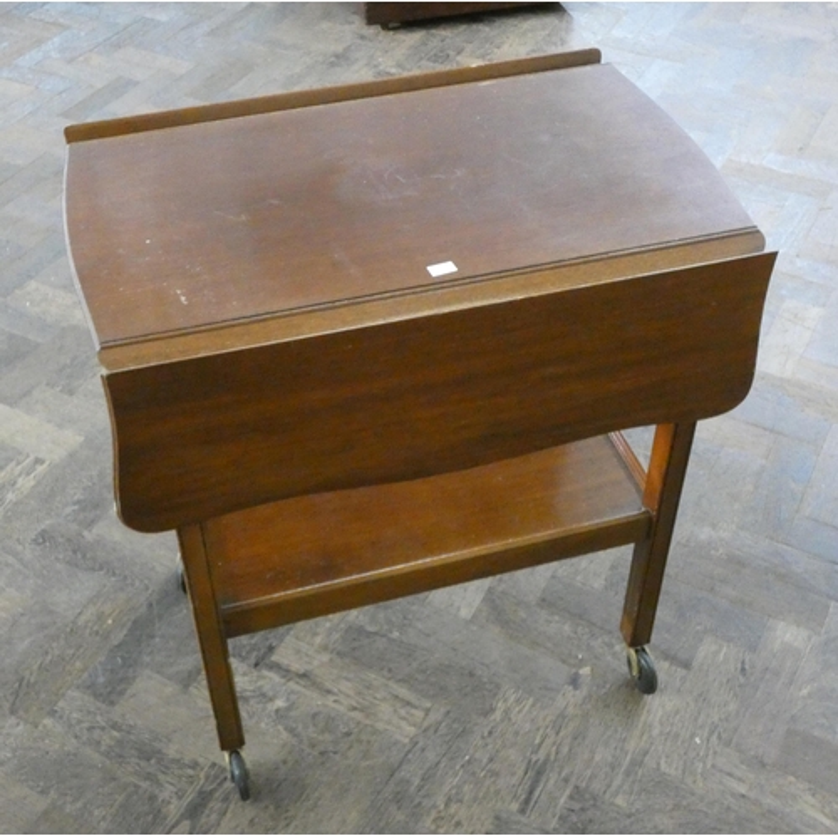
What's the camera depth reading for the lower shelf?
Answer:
2.06 meters
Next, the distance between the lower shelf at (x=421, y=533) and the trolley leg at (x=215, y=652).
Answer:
0.29 meters
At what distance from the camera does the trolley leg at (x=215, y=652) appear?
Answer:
1.97 meters
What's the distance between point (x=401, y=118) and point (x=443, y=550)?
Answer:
0.52 meters
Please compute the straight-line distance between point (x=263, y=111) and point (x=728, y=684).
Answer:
0.99 meters
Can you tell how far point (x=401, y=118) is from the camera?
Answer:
1.99 meters
